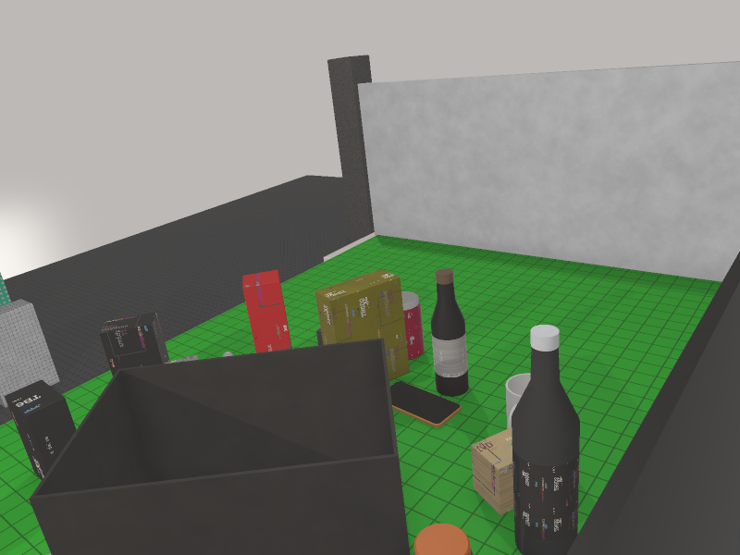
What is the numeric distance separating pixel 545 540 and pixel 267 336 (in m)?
0.655

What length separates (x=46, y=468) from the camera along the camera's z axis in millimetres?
933

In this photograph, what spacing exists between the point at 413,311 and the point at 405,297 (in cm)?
3.6

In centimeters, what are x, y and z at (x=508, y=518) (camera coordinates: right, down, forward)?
(18.5, 32.3, 80.7)

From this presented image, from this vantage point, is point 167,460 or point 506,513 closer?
point 506,513

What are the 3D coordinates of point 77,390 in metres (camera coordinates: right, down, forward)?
(-0.612, 0.237, 1.260)

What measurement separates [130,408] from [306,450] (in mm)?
264

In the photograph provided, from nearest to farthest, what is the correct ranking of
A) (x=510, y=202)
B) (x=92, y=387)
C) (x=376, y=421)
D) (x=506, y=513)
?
(x=506, y=513) < (x=376, y=421) < (x=92, y=387) < (x=510, y=202)

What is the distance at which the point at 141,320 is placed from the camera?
116.1 centimetres

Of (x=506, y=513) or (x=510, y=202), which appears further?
(x=510, y=202)

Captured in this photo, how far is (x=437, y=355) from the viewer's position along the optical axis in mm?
1067

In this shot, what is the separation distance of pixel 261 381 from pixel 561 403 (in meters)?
0.420

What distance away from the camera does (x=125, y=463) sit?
2.735ft

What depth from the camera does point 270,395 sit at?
2.876ft

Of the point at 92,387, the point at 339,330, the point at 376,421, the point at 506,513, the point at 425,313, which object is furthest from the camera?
the point at 425,313

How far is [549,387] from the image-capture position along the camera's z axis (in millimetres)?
661

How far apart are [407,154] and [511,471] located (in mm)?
1200

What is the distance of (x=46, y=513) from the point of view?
623mm

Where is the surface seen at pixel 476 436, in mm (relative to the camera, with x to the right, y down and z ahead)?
(173, 257, 975)

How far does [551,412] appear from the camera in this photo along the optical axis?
66.2 centimetres

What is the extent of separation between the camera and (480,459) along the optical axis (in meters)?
0.822

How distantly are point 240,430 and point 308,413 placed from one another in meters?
0.105
